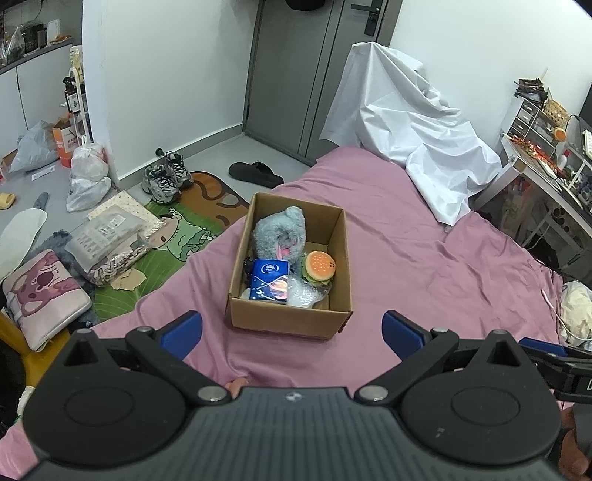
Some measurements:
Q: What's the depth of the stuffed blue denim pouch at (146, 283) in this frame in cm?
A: Not in the image.
Q: Range to the pink bedspread at (426, 259) in cm?
A: Approx. 53.0 cm.
